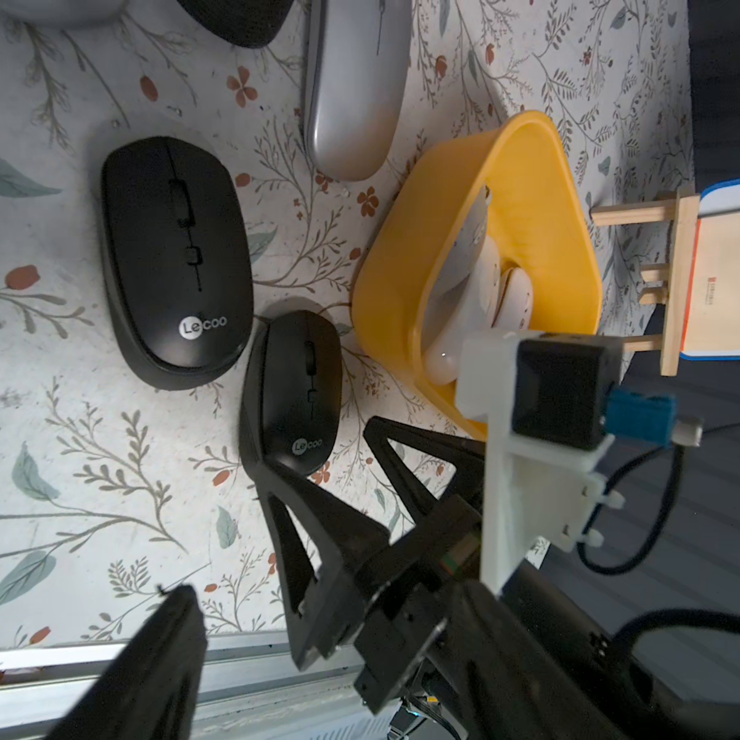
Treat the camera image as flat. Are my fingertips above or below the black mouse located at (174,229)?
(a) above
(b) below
b
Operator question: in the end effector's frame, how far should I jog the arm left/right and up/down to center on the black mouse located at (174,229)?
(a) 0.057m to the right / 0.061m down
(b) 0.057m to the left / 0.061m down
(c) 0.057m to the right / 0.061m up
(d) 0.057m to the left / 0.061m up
d
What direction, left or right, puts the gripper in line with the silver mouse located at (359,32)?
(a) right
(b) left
a
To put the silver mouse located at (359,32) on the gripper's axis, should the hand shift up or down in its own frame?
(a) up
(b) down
a
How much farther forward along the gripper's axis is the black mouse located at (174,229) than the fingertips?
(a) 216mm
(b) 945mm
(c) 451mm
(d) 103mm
d
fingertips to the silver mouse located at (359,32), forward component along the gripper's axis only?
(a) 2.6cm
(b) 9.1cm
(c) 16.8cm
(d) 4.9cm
c
